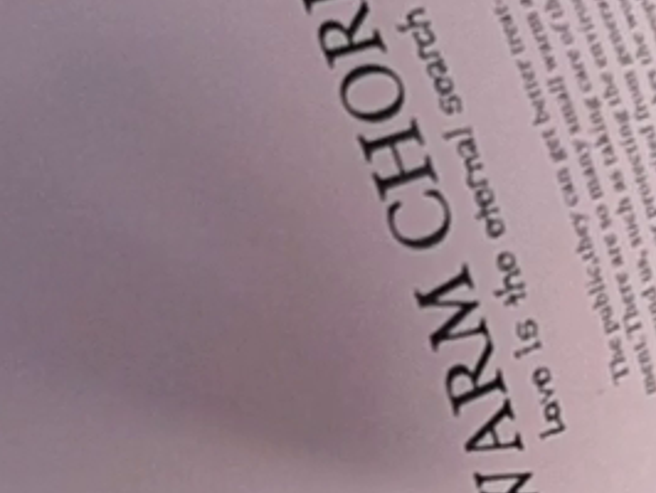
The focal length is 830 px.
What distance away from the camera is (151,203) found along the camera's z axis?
119 mm

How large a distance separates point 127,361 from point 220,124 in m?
0.04

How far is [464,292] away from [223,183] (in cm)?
4.2

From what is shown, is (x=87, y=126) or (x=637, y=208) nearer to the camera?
(x=87, y=126)

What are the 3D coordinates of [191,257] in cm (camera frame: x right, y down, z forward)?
(-2.0, 0.2, 12.0)

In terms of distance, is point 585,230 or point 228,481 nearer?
point 228,481

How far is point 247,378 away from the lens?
0.395 ft

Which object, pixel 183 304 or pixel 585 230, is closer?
pixel 183 304

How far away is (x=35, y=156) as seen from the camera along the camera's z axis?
115mm

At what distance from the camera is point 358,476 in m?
0.12

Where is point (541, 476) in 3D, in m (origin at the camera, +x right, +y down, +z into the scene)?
(0.036, 0.038, 0.133)

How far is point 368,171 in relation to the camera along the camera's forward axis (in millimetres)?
128

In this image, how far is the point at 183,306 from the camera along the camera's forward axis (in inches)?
4.68

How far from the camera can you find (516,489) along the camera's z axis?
0.13 m

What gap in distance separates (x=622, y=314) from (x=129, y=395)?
0.09 metres

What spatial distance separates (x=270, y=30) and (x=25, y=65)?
3.7 centimetres

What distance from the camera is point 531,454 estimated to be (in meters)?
0.13
